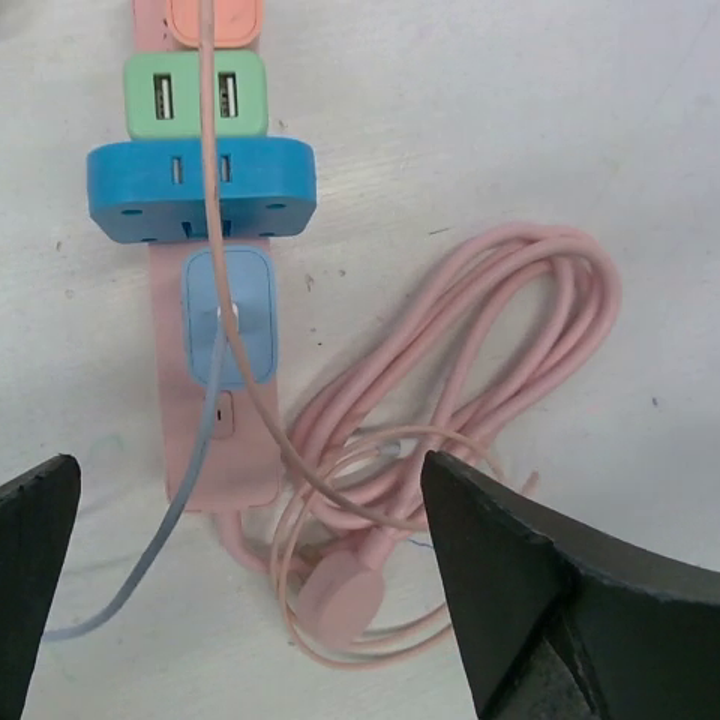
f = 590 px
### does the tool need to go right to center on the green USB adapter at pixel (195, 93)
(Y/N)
N.

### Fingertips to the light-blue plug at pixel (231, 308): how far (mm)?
Around 46mm, I'd say.

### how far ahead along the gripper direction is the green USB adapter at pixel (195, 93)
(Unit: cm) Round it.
8cm in the pointing direction.

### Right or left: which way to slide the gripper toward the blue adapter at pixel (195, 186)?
My answer: left.

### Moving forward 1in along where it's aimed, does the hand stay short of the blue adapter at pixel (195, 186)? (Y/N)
Y.

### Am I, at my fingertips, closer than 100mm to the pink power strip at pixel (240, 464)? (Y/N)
Y.

